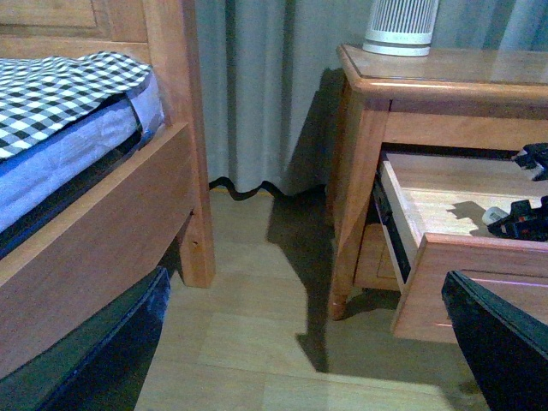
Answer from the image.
(1) Estimate how far from the lens the checked cover located at <60, 94> is. Tell me briefly.
Solution: Somewhere near 35.7 centimeters.
(2) gripper has to go left to reach the nightstand located at <364, 171>? Write 1 for yes and 0 for no.
Solution: 0
(3) In this picture, the checked cover located at <60, 94> is left of the gripper or right? Answer in a sentence.
Solution: For the checked cover located at <60, 94>, it's left.
(4) How much more forward travel do the fingers need to be level with the nightstand located at <364, 171>? Answer in a sentence.
Solution: That'd be 39.7 centimeters.
